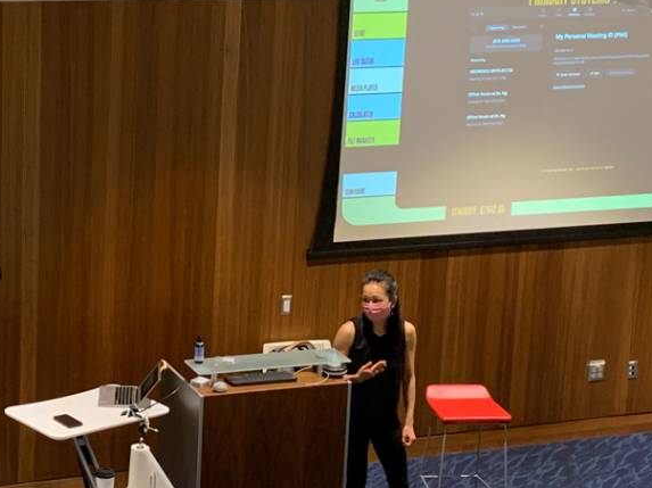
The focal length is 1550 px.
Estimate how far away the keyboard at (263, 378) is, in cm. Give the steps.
Edges: (225, 381), (296, 374)
Physical size: about 29.4 cm
Size in the image = sqrt((296 - 225)^2 + (381 - 374)^2) = 71 px
Distance = focal length * physical size / size in the image = 1550 * 29.4 / 71 = 641.8 cm
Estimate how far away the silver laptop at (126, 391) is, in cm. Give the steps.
Edges: (98, 399), (164, 370)
Physical size: about 29.6 cm
Size in the image = sqrt((164 - 98)^2 + (399 - 370)^2) = 72 px
Distance = focal length * physical size / size in the image = 1550 * 29.6 / 72 = 637.2 cm
